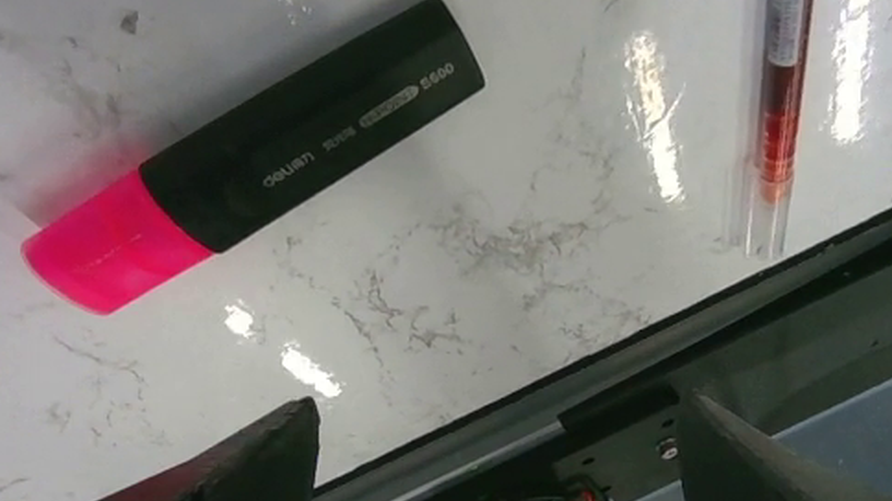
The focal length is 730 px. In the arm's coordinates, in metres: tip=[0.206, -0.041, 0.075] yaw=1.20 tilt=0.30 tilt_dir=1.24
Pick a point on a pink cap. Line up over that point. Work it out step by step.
Pink cap: pixel (117, 245)
Spot straight below the gripper: (418, 195)
Offset right in the image ≈ -0.069 m
Offset up in the image ≈ 0.019 m, after correcting for the viewing angle (in raw pixels, the point is below the landing spot)
Image right, in the arm's axes = (cos(yaw), sin(yaw)) = (cos(1.20), sin(1.20)) = (0.362, 0.932)
Image up, in the arm's axes = (-sin(yaw), cos(yaw)) = (-0.932, 0.362)
Move = offset right · image right + offset up · image up = -0.069 · (0.362, 0.932) + 0.019 · (-0.932, 0.362) = (-0.043, -0.057) m
Goal = tip + move = (0.206, -0.041) + (-0.043, -0.057) = (0.163, -0.098) m
Distance to move = √((-0.043)² + (-0.057)²) = 0.071 m
Lined up already (within 0.02 m)? 0.071 ≥ 0.02, so no
